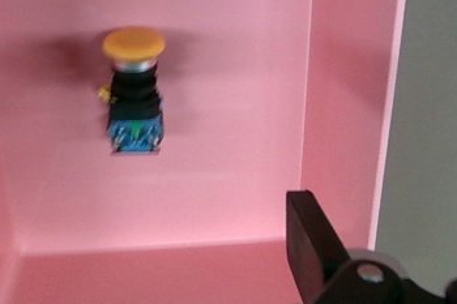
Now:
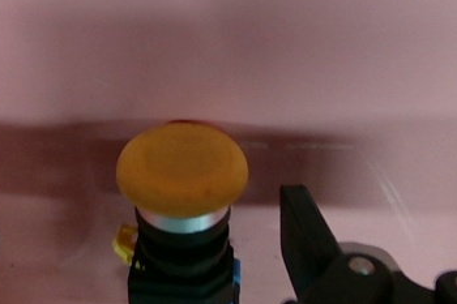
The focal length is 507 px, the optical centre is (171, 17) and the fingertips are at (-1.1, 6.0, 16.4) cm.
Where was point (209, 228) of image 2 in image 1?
[148, 70]
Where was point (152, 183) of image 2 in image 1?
[120, 52]
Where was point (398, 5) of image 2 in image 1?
out of view
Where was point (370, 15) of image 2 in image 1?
out of view
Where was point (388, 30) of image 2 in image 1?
out of view
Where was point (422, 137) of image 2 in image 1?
[244, 33]
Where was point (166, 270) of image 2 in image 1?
[128, 96]
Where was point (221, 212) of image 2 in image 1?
[153, 61]
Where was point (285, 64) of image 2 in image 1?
out of view
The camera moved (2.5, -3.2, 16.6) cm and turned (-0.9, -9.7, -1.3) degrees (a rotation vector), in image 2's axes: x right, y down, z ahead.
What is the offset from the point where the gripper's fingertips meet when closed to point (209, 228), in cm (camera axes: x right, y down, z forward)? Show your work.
Match in image 1: (148, 70)
Lens distortion: small
Corrected for the turn = (148, 70) rotated by (0.9, 9.7, 1.3) degrees = (233, 63)
Parallax in y = 63 - 228 = -165 px
Pixels from centre = 63 - 17 = 46 px
Depth = (focal length * move down - pixels from centre * move ahead) / parallax = (507 * (-3.2) - 46 * 16.6) / (-165) = (-1622.4 - 763.6) / (-165) = -2386 / (-165) = 14.5 cm
Right of the camera = (x - centre x) * depth / focal length = (209 - 171) * 14.5 / 507 = 1.1 cm
Down from the camera = (y - centre y) * depth / focal length = (228 - 17) * 14.5 / 507 = 6.0 cm
From the fingertips = (right, down, depth) - fingertips = (1.1, 6.0, 14.5) - (-1.1, 6.0, 16.4) = (2.2, 0.0, -1.9) cm
Between the fingers? maybe
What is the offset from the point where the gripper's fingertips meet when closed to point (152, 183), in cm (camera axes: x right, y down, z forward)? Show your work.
Match in image 1: (120, 52)
Lens distortion: small
Corrected for the turn = (120, 52) rotated by (0.9, 9.7, 1.3) degrees = (205, 44)
Parallax in y = 44 - 183 = -139 px
Pixels from centre = 44 - 17 = 27 px
Depth = (focal length * move down - pixels from centre * move ahead) / parallax = (507 * (-3.2) - 27 * 16.6) / (-139) = (-1622.4 - 448.2) / (-139) = -2070.6 / (-139) = 14.9 cm
Right of the camera = (x - centre x) * depth / focal length = (152 - 171) * 14.9 / 507 = -0.6 cm
Down from the camera = (y - centre y) * depth / focal length = (183 - 17) * 14.9 / 507 = 4.9 cm
From the fingertips = (right, down, depth) - fingertips = (-0.6, 4.9, 14.9) - (-1.1, 6.0, 16.4) = (0.5, -1.1, -1.5) cm
Between the fingers? maybe
